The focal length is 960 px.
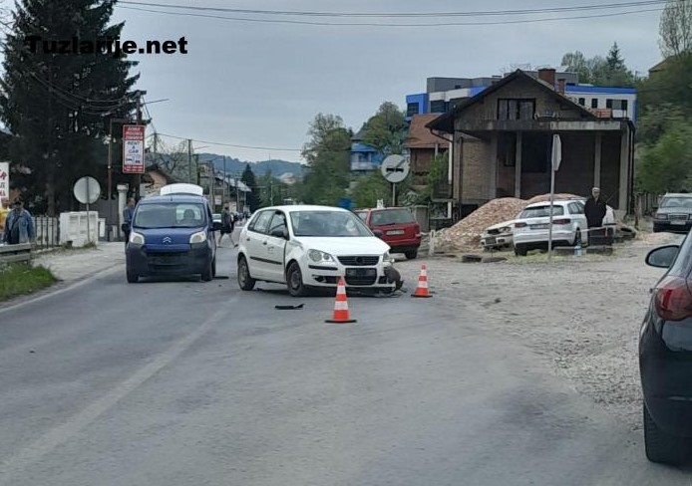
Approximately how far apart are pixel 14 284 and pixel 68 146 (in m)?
41.3

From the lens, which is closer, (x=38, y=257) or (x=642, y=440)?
(x=642, y=440)

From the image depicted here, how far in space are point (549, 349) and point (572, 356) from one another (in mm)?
528

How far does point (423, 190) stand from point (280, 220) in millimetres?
47727

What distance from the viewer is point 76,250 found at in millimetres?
34469

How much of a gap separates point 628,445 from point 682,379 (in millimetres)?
1292

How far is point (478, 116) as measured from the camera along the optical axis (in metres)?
48.0

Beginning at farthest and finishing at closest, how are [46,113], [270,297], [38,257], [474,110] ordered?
[46,113] > [474,110] > [38,257] > [270,297]

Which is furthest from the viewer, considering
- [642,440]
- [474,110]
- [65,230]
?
[474,110]

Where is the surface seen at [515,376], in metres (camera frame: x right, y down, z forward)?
(1.61, 1.28, 9.14)

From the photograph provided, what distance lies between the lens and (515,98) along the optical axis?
47781mm

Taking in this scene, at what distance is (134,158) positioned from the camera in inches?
1938

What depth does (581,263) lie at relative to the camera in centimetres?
2217

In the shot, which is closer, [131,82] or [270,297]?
[270,297]

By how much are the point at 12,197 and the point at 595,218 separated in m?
47.2

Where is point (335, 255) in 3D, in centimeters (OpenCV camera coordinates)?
(-17, 21, 1600)

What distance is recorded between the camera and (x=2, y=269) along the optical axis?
19688 mm

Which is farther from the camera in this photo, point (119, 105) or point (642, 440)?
point (119, 105)

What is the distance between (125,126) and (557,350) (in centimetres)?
4178

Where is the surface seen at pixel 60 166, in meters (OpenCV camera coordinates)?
(-17.15, -4.58, 57.53)

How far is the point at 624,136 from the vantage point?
43.5 metres

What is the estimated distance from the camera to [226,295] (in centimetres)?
1738

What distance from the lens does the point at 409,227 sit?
91.3 feet
